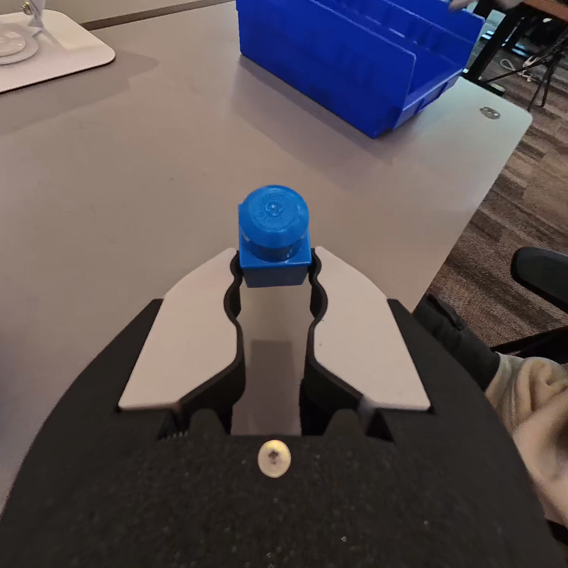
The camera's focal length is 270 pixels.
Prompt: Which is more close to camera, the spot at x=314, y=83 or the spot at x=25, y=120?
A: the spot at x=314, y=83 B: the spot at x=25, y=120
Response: B

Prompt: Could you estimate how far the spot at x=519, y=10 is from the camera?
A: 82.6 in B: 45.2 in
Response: B

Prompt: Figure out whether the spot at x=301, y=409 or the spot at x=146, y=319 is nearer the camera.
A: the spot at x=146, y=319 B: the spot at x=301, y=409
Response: A

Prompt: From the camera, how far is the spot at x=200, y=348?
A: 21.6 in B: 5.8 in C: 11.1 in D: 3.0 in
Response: D

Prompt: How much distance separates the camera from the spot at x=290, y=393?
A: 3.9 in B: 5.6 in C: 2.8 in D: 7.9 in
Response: D

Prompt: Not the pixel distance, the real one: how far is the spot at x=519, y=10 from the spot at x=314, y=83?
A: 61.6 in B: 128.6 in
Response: A

